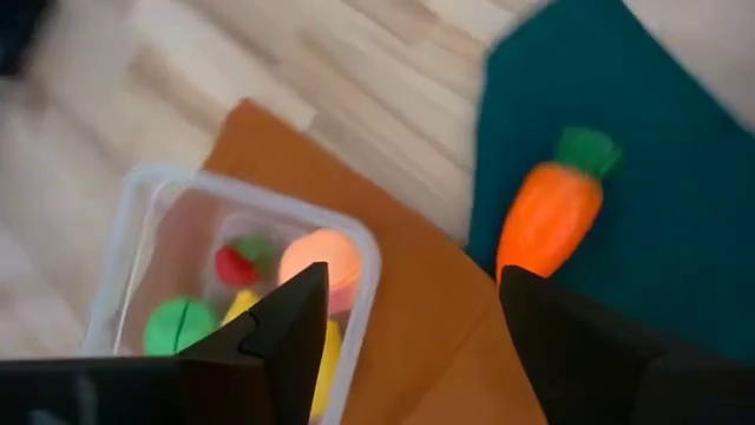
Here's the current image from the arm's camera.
The lateral correction needed for the carrot is to the right.
